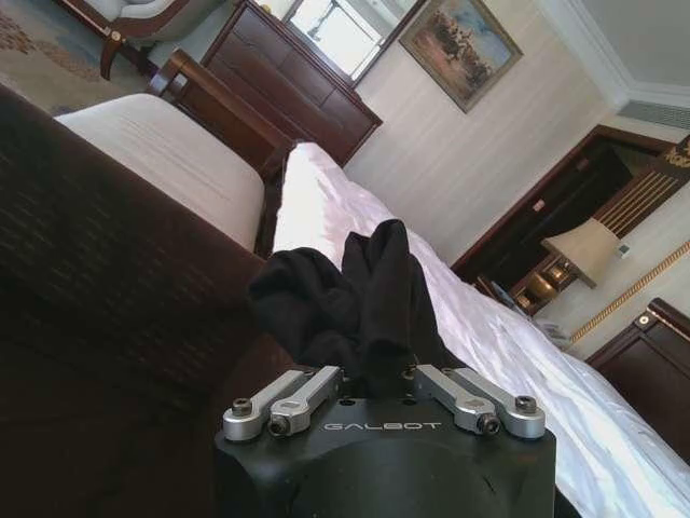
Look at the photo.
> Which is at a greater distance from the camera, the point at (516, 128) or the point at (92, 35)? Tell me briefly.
Looks like the point at (516, 128).
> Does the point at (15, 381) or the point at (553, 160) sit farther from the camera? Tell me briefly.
It's the point at (553, 160).
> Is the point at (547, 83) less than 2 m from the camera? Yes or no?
no
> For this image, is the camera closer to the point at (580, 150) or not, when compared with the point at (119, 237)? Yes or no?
no
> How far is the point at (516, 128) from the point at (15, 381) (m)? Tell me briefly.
Just about 3.84 m.
